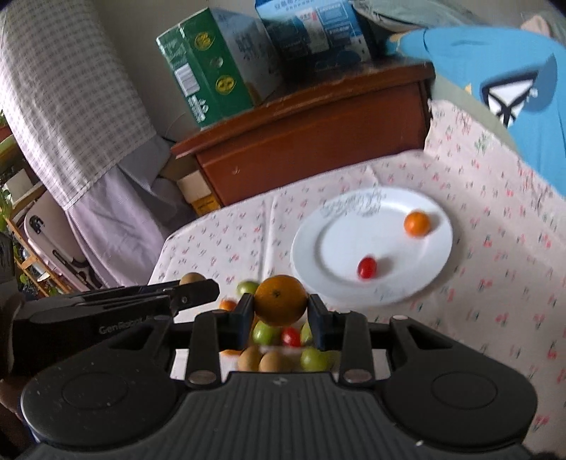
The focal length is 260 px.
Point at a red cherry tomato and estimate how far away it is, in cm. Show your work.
Location: (368, 265)
Edges: (367, 256), (367, 279)
Size in the image = 279 − 256 = 23 px
Physical size ≈ 2.4 cm
Distance from the camera = focal length × physical size / size in the image = 260 × 2.4 / 23 = 27.1 cm
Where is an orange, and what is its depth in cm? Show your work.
Location: (279, 299)
Edges: (280, 275), (280, 326)
Size in the image = 326 − 275 = 51 px
Physical size ≈ 2.8 cm
Distance from the camera = focal length × physical size / size in the image = 260 × 2.8 / 51 = 14.3 cm
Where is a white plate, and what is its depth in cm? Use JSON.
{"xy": [358, 224], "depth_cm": 34.7}
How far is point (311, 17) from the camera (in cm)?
44.6
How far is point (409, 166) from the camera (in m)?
0.403
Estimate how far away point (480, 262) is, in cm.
22.6
